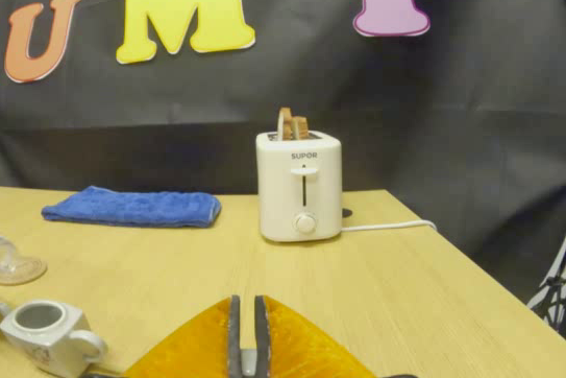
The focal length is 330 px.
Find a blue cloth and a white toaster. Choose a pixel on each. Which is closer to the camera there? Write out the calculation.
Blue cloth: pixel (98, 205), depth ≈ 60.3 cm
White toaster: pixel (297, 161), depth ≈ 44.8 cm
Depths: 44.8 < 60.3
Closer: white toaster
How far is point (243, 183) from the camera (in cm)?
72.3
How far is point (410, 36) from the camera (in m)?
0.56
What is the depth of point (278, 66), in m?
0.65
